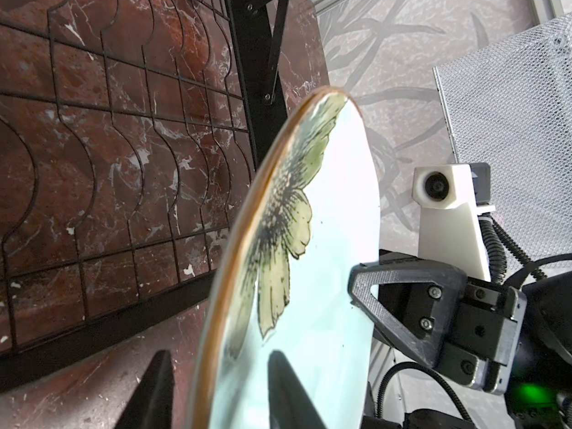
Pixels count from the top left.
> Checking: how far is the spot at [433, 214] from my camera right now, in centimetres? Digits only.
27.3
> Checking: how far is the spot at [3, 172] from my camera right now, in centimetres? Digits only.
14.5
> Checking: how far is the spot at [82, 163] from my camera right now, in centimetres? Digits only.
18.7
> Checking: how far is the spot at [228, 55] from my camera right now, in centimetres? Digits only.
36.8
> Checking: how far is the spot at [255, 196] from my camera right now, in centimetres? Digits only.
8.1
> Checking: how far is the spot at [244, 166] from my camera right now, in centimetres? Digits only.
36.6
